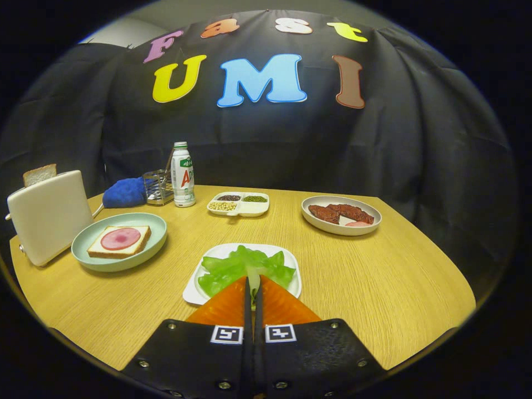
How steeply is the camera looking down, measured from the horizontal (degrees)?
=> About 18°
